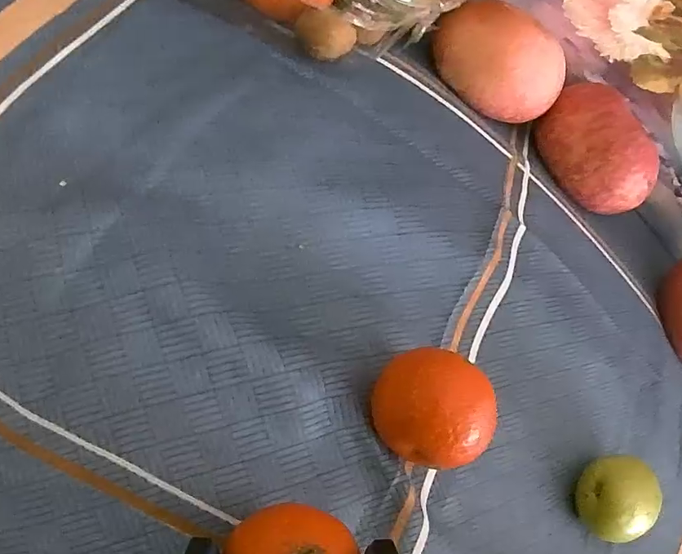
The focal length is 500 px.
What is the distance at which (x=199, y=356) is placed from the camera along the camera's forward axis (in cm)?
13.8

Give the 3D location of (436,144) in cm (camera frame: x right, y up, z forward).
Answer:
(4.4, 6.3, 22.7)

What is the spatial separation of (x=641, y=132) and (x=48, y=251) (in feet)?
0.95

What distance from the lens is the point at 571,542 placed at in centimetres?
18.0

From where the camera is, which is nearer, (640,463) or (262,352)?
(262,352)

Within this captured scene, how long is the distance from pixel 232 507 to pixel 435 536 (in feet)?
0.24

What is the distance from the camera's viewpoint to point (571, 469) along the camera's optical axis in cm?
19.3

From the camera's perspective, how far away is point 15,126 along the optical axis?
142mm

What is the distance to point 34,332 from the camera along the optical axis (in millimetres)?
119

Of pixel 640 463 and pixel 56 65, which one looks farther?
pixel 640 463

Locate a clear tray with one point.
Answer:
(383,5)

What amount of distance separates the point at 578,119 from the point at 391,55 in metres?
0.10

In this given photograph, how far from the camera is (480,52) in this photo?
0.23m

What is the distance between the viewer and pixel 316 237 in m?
0.17

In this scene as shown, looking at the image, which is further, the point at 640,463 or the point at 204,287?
the point at 640,463

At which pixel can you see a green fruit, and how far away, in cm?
(617, 498), 16.8 cm

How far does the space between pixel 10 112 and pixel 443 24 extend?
0.20 metres

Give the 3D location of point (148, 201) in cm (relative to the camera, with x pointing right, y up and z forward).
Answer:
(-6.0, 2.7, 15.2)

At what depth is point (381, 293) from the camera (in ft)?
0.58
